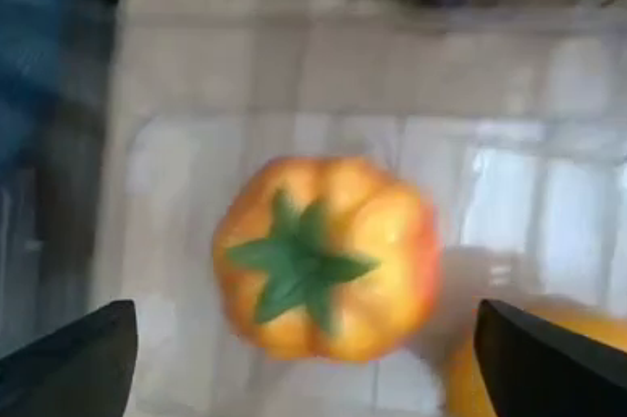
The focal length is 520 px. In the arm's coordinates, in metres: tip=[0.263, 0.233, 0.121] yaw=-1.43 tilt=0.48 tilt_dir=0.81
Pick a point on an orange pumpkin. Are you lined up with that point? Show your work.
Orange pumpkin: at (325, 257)
Where the gripper would land: (358, 296)
Offset right in the image ≈ -0.011 m
Offset up in the image ≈ 0.013 m
Image right, in the arm's axes = (cos(yaw), sin(yaw)) = (cos(-1.43), sin(-1.43)) = (0.140, -0.990)
Image up, in the arm's axes = (-sin(yaw), cos(yaw)) = (0.990, 0.140)
Move = offset right × image right + offset up × image up = -0.011 × (0.140, -0.990) + 0.013 × (0.990, 0.140) = (0.011, 0.013) m
Goal = tip + move = (0.263, 0.233) + (0.011, 0.013) = (0.274, 0.246) m
Length of the move = √(0.011² + 0.013²) = 0.017 m
Lined up (within 0.02 m)? 0.017 < 0.02, so yes
